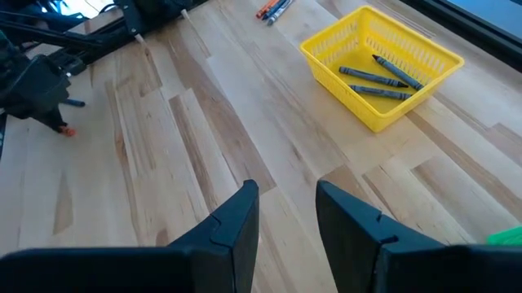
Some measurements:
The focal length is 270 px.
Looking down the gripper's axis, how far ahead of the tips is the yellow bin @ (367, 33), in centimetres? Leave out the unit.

30.5

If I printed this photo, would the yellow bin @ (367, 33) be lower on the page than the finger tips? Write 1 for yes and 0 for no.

0

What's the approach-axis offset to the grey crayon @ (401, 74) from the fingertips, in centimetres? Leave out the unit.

25.7

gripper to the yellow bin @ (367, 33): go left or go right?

right

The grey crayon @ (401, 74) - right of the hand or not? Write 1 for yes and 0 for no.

1

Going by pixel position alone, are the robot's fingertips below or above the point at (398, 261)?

above

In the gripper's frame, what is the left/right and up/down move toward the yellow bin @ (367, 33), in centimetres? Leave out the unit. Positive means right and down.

(13.0, -7.5)

